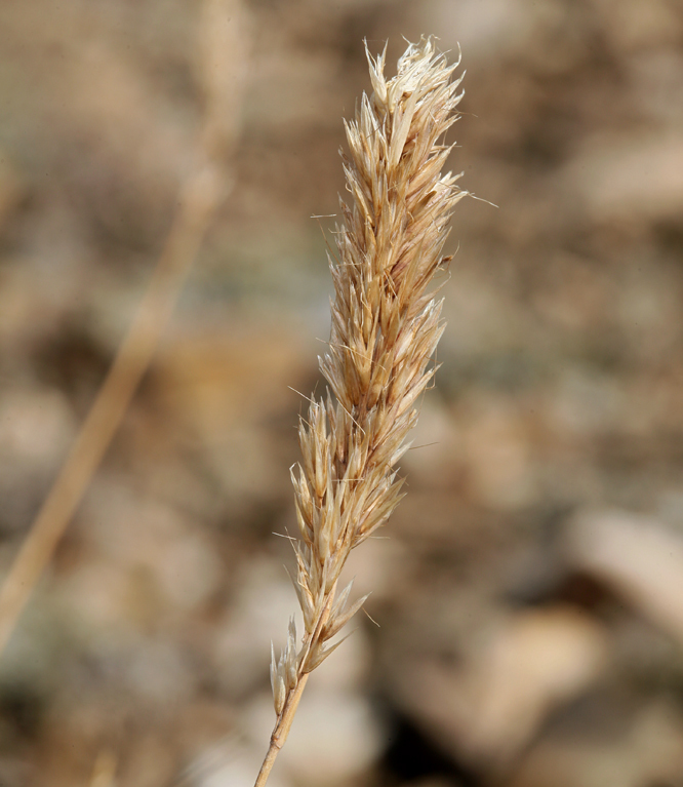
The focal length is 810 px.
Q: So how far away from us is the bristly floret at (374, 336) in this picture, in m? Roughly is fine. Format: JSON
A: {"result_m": 0.08}
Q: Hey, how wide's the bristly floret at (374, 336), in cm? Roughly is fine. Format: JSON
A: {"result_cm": 1}
